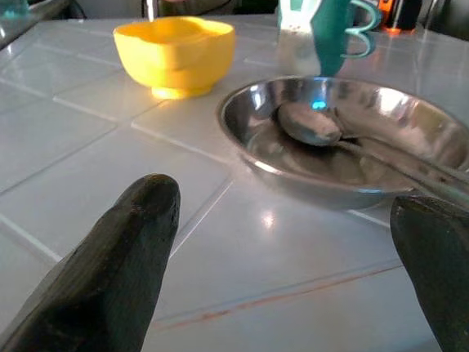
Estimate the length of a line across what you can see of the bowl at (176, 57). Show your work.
Actual size ≈ 10.0 cm
Edges: (119, 57), (233, 57)
Size in pixels = 233 - 119 = 114 px
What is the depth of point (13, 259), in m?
0.153
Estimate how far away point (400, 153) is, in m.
0.234
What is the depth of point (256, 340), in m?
0.125
